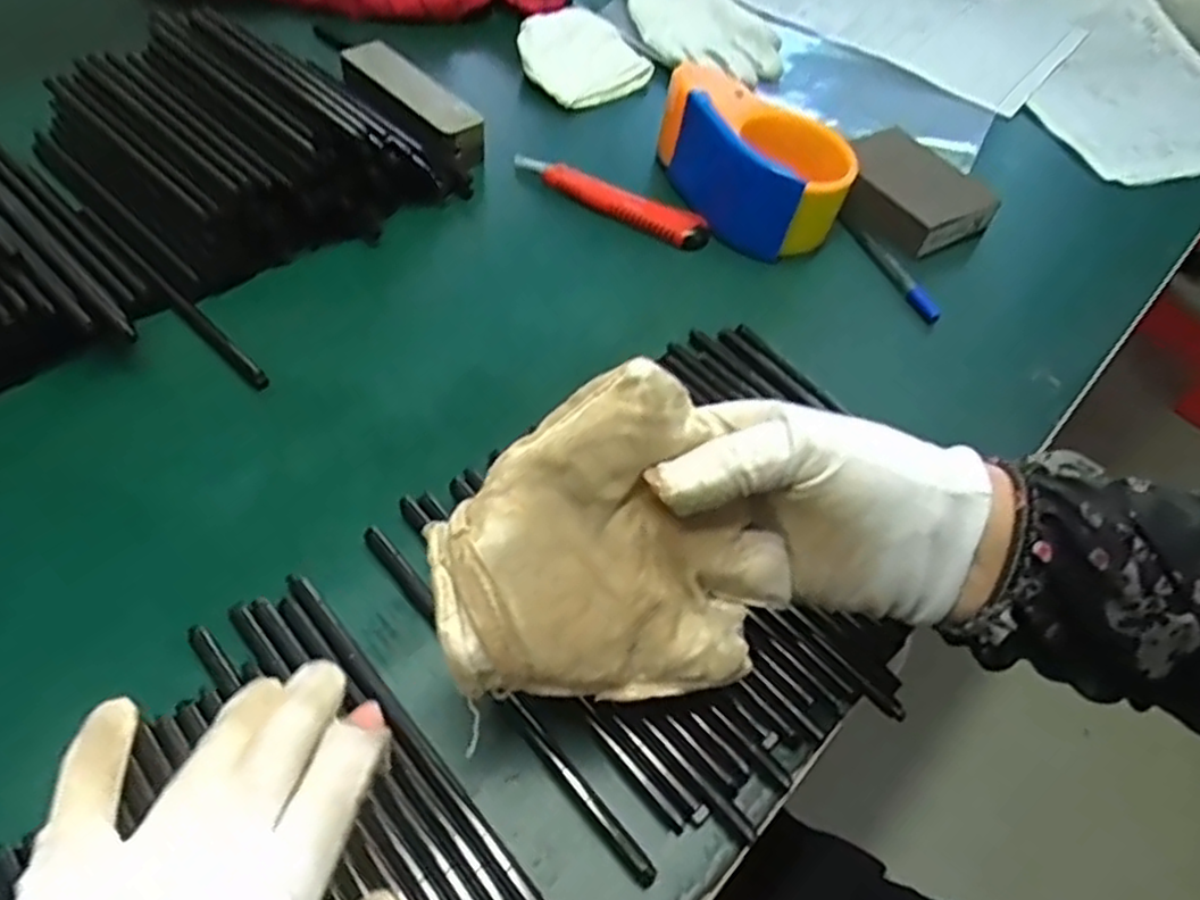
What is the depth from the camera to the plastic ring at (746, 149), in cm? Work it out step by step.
Edge pixels: (662, 116), (840, 210)
True size parallel to the image plane ≈ 12.5 cm
Size in the image = √((840 − 662)² + (210 − 116)²) = 201 px
Focal length ≈ 800 px
Depth = focal length × true size / size in the image = 800 × 12.5 / 201 = 49.8 cm
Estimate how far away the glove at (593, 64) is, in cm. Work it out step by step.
Edge pixels: (533, 14), (619, 98)
True size parallel to the image plane ≈ 9.0 cm
Size in the image = √((619 − 533)² + (98 − 14)²) = 120 px
Depth = focal length × true size / size in the image = 800 × 9.0 / 120 = 60.0 cm
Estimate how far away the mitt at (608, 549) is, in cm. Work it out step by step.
Edge pixels: (426, 538), (783, 540)
True size parallel to the image plane ≈ 11.4 cm
Size in the image = √((783 − 426)² + (540 − 538)²) = 357 px
Depth = focal length × true size / size in the image = 800 × 11.4 / 357 = 25.5 cm
